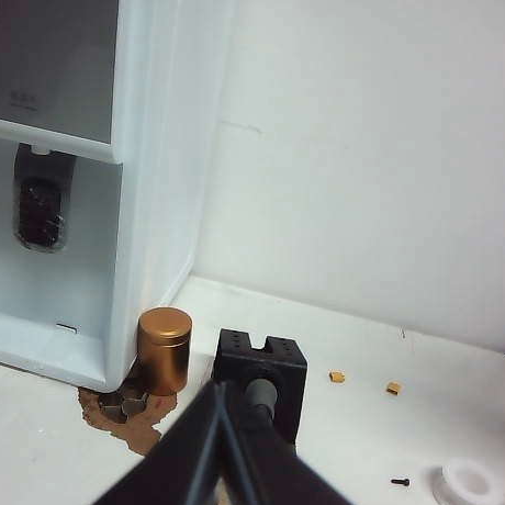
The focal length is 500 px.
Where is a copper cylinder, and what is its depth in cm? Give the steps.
Pixel: (164, 326)
Edge pixels: (158, 394), (166, 308)
Size in the image = sqrt((166 - 158)^2 + (394 - 308)^2) = 86 px
True size ≈ 7.6 cm
Distance = focal length * true size / size in the image = 500 * 7.6 / 86 = 44.2 cm
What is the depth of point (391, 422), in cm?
45.7
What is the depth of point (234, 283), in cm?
64.5
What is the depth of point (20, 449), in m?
0.369
